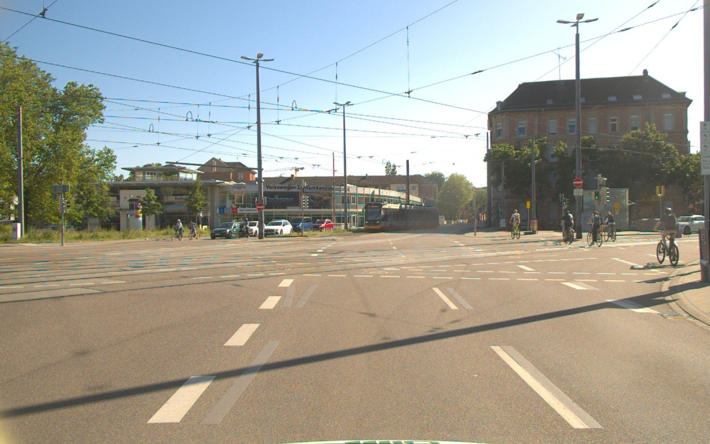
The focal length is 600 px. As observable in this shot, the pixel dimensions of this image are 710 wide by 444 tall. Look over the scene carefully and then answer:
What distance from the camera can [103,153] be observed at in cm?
7158

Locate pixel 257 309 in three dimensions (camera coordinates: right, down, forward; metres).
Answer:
(-1.81, 1.52, 10.48)

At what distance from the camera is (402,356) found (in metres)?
7.06

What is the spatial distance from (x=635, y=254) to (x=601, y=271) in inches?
312

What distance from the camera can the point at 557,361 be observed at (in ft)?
22.3

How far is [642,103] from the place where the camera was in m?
78.3

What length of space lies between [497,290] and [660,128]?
2964 inches

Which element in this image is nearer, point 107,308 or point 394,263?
point 107,308

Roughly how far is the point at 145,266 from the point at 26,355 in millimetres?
13445

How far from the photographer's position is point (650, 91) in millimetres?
79650

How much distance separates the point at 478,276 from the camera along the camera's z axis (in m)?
16.2

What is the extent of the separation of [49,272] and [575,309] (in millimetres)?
15262

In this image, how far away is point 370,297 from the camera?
11.9 meters

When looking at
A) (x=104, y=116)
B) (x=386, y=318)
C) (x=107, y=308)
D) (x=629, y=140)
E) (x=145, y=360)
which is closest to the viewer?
(x=145, y=360)

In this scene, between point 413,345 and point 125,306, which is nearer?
point 413,345

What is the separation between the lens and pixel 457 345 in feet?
25.0

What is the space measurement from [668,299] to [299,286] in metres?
7.85

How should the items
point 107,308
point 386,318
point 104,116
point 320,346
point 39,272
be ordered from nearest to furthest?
point 320,346, point 386,318, point 107,308, point 39,272, point 104,116

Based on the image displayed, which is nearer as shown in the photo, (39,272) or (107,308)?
(107,308)

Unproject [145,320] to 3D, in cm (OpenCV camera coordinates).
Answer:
(-341, 153, 944)

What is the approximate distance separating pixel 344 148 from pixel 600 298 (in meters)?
58.1

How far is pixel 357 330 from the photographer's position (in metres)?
8.62

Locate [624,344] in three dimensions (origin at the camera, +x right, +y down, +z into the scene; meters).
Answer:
(3.44, 1.57, 7.80)
